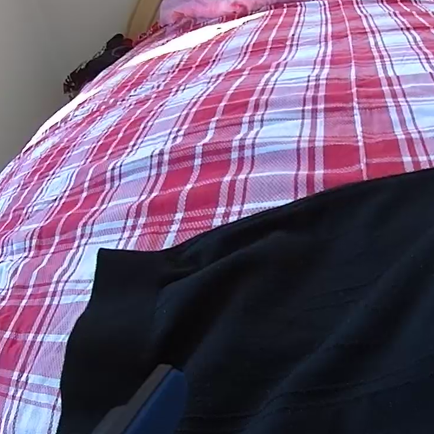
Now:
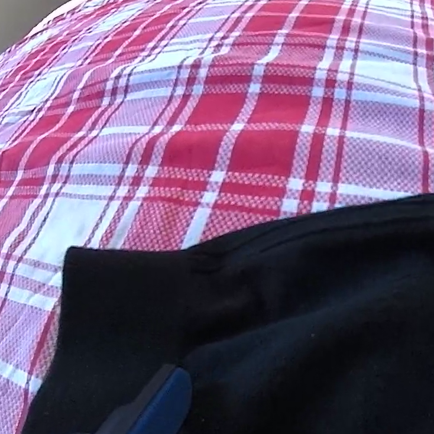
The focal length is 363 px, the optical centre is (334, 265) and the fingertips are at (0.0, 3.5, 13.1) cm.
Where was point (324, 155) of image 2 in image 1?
[236, 191]
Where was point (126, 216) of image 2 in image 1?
[129, 246]
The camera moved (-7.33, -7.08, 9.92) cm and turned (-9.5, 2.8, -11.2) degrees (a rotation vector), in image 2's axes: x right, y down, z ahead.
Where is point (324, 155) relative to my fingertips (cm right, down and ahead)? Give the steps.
In image 1: (236, 191)
Lens distortion: small
Corrected for the turn = (236, 191) rotated by (9.5, -2.8, 11.2) degrees = (234, 103)
Parallax in x = 234 - 324 = -90 px
Pixels from centre = 234 - 334 = -100 px
Depth = (focal length * move right - pixels from centre * move ahead) / parallax = (363 * (-7.33) - (-100) * 9.92) / (-90) = (-2660.79 - (-992)) / (-90) = -1668.79 / (-90) = 18.5 cm
Right of the camera: about -0.5 cm
Down from the camera: about -5.8 cm
From the fingertips = (right, down, depth) - fingertips = (-0.5, -5.8, 18.5) - (0.0, 3.5, 13.1) = (-0.5, -9.3, 5.4) cm
Would closing now pinch that exact spot? no
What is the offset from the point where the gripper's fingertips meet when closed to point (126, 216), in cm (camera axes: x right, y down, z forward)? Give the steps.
In image 1: (129, 246)
Lens distortion: too large to triangulate
Depth by eye: about 15.8 cm
Right of the camera: about -10.3 cm
Down from the camera: about -2.4 cm
From the fingertips = (right, down, depth) - fingertips = (-10.3, -2.4, 15.8) - (0.0, 3.5, 13.1) = (-10.3, -5.9, 2.7) cm
Would closing now pinch that exact spot? no
